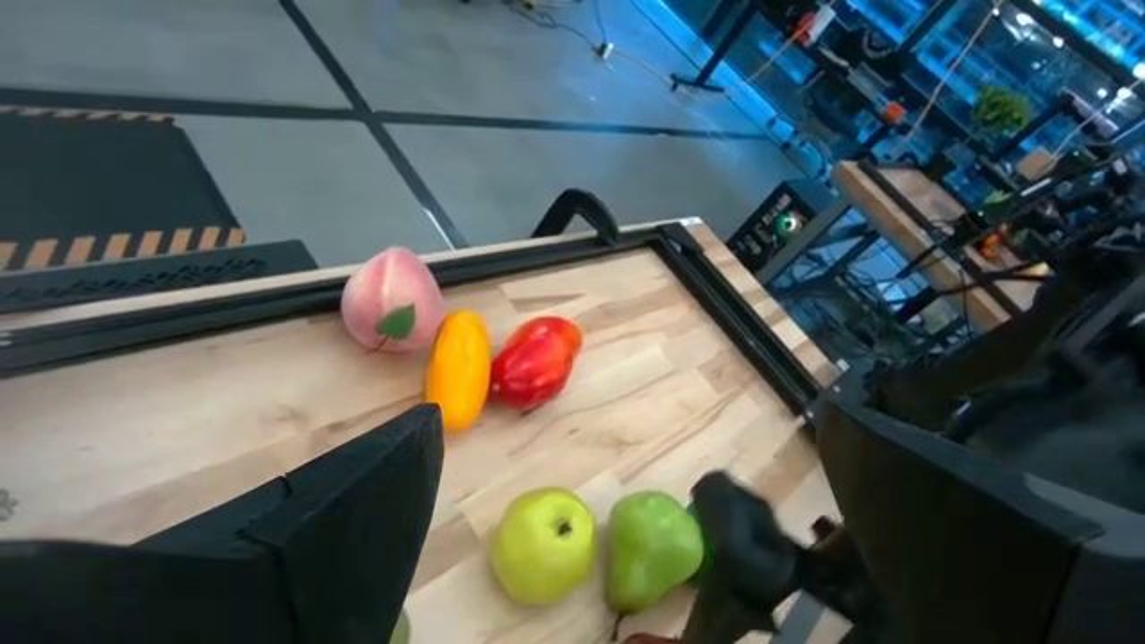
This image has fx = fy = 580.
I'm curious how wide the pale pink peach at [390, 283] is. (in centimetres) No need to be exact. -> 7
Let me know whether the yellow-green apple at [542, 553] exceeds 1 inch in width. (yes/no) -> Yes.
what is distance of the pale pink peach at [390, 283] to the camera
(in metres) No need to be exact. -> 0.44
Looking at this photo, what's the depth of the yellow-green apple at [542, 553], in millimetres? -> 376
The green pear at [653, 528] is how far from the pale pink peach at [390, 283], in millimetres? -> 270
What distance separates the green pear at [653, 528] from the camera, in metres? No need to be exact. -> 0.43
